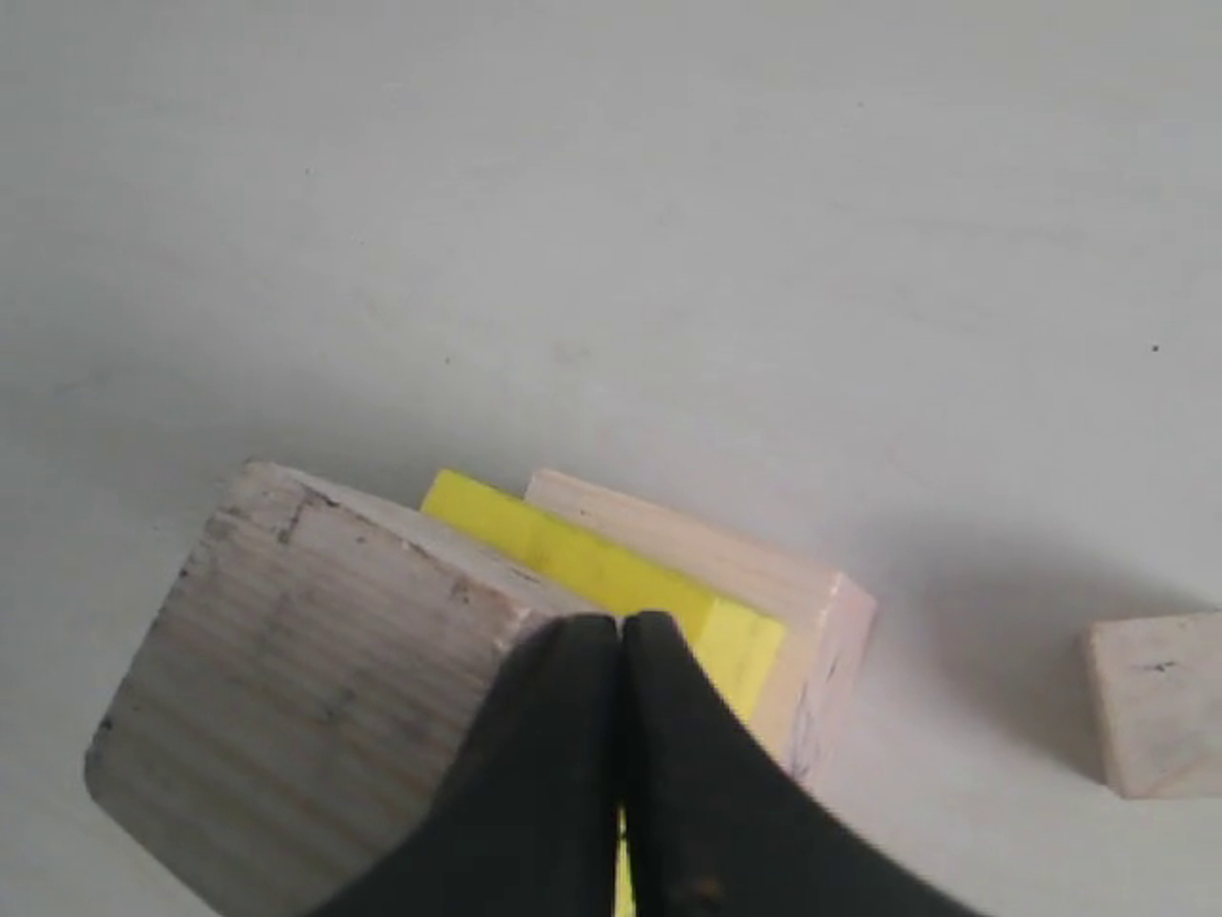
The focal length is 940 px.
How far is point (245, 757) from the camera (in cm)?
11.8
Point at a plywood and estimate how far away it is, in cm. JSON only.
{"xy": [333, 631], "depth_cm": 11.8}
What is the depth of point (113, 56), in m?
0.497
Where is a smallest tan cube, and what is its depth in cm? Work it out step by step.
Location: (1156, 667)
Edge pixels: (1154, 619), (1154, 797)
Size in the image = 797 - 619 = 178 px
True size ~ 3.8 cm
Depth = focal length * true size / size in the image = 940 * 3.8 / 178 = 20.1 cm
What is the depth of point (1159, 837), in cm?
23.7
